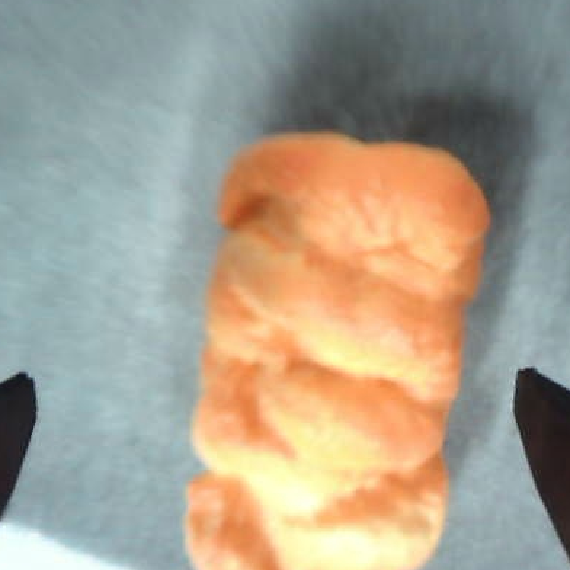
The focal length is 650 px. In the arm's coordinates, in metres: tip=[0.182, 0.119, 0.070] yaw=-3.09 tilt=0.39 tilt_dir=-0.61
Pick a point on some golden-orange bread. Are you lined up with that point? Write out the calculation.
Golden-orange bread: pixel (336, 354)
Going straight down, the gripper lands at: (283, 388)
Offset right in the image ≈ 0.009 m
Offset up in the image ≈ 0.008 m
Image right, in the arm's axes = (cos(yaw), sin(yaw)) = (cos(-3.09), sin(-3.09)) = (-0.999, -0.052)
Image up, in the arm's axes = (-sin(yaw), cos(yaw)) = (0.052, -0.999)
Move = offset right × image right + offset up × image up = 0.009 × (-0.999, -0.052) + 0.008 × (0.052, -0.999) = (-0.009, -0.008) m
Target = tip + move = (0.182, 0.119) + (-0.009, -0.008) = (0.173, 0.111) m
Length of the move = √((-0.009)² + (-0.008)²) = 0.012 m
Lined up (within 0.02 m)? 0.012 < 0.02, so yes
